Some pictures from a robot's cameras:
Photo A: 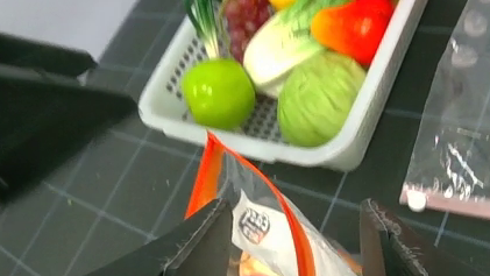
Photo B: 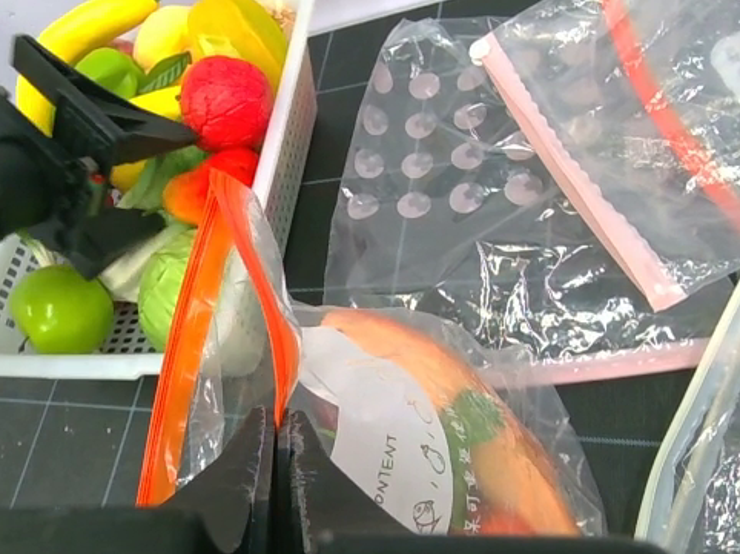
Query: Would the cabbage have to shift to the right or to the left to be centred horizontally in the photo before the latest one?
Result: left
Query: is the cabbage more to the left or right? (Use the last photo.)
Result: left
